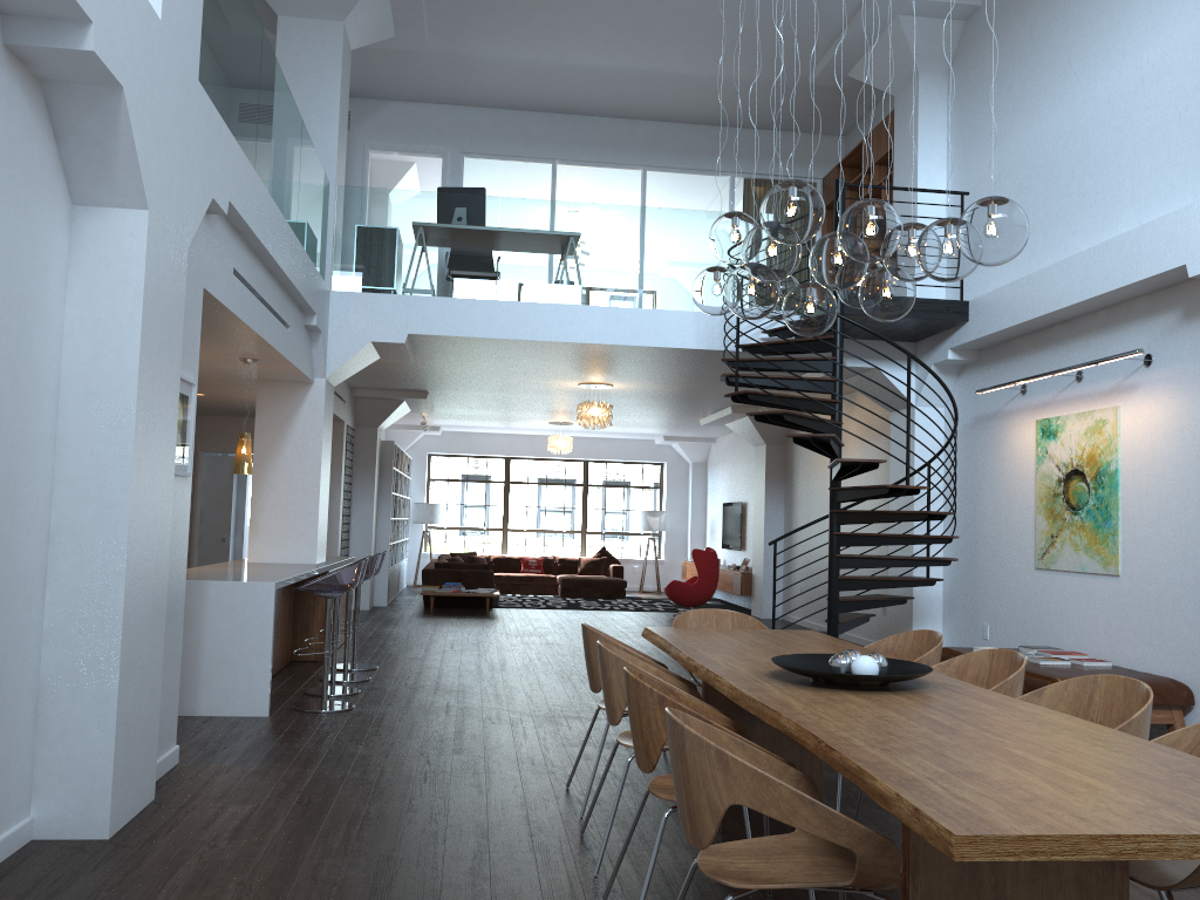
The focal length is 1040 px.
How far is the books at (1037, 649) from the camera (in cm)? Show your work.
Endpoints: (1016, 648), (1062, 648)
Real span ≈ 34.4 cm
Apparent span = 1062 − 1016 = 46 px
Distance from the camera = focal length × real span / apparent span = 1040 × 34.4 / 46 = 777.7 cm
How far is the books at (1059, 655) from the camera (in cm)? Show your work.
Endpoints: (1037, 653), (1088, 656)
Real span ≈ 36.7 cm
Apparent span = √((1088 − 1037)² + (656 − 653)²) = 51 px
Distance from the camera = focal length × real span / apparent span = 1040 × 36.7 / 51 = 748.4 cm
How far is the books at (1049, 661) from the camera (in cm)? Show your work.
Endpoints: (1028, 660), (1071, 663)
Real span ≈ 29.1 cm
Apparent span = √((1071 − 1028)² + (663 − 660)²) = 43 px
Distance from the camera = focal length × real span / apparent span = 1040 × 29.1 / 43 = 703.8 cm
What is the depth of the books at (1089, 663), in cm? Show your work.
Endpoints: (1070, 663), (1111, 663)
Real span ≈ 28.1 cm
Apparent span = 1111 − 1070 = 41 px
Distance from the camera = focal length × real span / apparent span = 1040 × 28.1 / 41 = 712.8 cm
